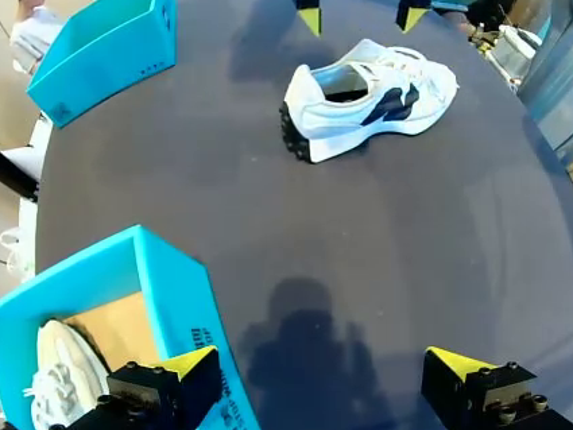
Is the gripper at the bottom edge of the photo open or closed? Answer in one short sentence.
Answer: The gripper is open.
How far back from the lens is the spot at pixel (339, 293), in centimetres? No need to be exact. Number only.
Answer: 30
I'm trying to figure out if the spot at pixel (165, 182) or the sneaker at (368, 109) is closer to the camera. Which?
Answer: sneaker at (368, 109)
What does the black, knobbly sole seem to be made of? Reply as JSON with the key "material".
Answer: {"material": "rubber"}
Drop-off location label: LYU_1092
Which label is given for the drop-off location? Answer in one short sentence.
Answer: The drop-off location label is LYU_1092.
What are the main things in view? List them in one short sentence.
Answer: There is a white sneaker with black markings on a grey table, two blue boxes, a pale laced sneaker inside one box, and black and yellow gripper jaws.
